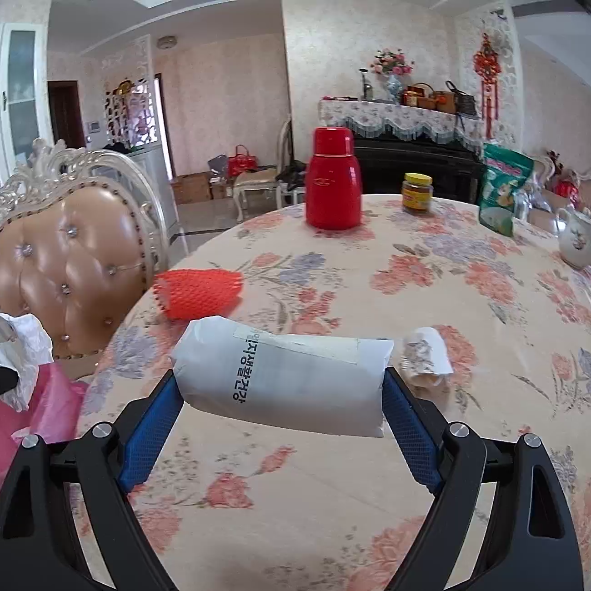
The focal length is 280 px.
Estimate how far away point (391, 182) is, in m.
2.106
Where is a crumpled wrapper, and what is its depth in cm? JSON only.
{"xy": [423, 355], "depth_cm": 24.4}
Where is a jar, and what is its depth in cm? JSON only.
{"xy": [417, 193], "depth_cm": 66.5}
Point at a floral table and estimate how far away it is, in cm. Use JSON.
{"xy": [485, 296], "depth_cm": 38.9}
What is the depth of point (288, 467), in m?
0.217
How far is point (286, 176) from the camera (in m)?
2.315
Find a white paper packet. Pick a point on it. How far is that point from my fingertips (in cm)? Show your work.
Where the fingertips would meet: pixel (284, 377), depth ≈ 12.9 cm
White paper packet: pixel (285, 382), depth ≈ 10.3 cm
Ahead = object depth - fingertip depth = 10.3 - 12.9 = -2.6 cm
Right of the fingertips ≈ 0.0 cm
Down from the fingertips ≈ -0.5 cm
Distance = sqrt(ahead^2 + right^2 + down^2) = sqrt((-2.6)^2 + 0.0^2 + (-0.5)^2) = 2.6 cm
